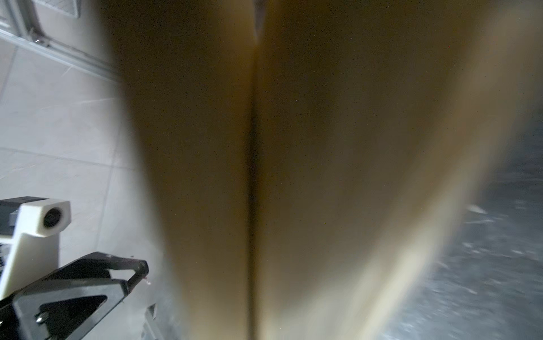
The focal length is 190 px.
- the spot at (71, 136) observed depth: 56.1 cm
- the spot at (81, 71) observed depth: 58.4 cm
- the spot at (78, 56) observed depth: 57.1 cm
